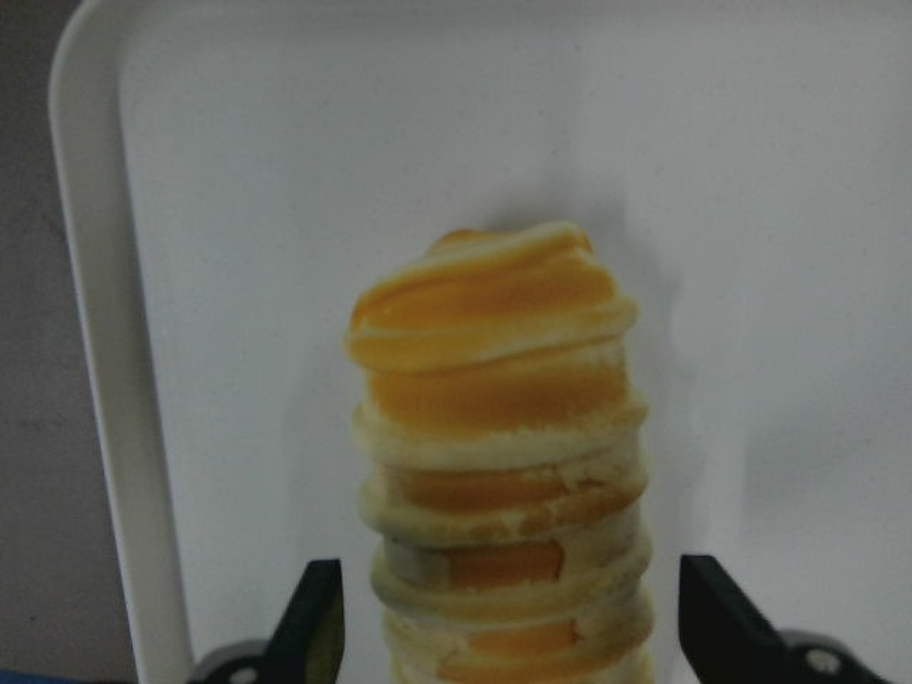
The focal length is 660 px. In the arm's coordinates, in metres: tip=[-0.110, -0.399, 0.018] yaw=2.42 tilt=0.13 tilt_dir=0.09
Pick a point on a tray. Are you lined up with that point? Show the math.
Tray: at (261, 156)
Going straight down, the gripper lands at: (509, 585)
Gap right in the image ≈ -0.061 m
Gap up in the image ≈ 0.104 m
Image right, in the arm's axes = (cos(yaw), sin(yaw)) = (cos(2.42), sin(2.42)) = (-0.751, 0.661)
Image up, in the arm's axes = (-sin(yaw), cos(yaw)) = (-0.661, -0.751)
Move = gap right · image right + gap up · image up = -0.061 · (-0.751, 0.661) + 0.104 · (-0.661, -0.751) = (-0.023, -0.118) m
New position = tip + move = (-0.110, -0.399) + (-0.023, -0.118) = (-0.133, -0.517) m
Distance to move = √((-0.023)² + (-0.118)²) = 0.120 m
Lined up (within 0.02 m)? 0.120 ≥ 0.02, so no
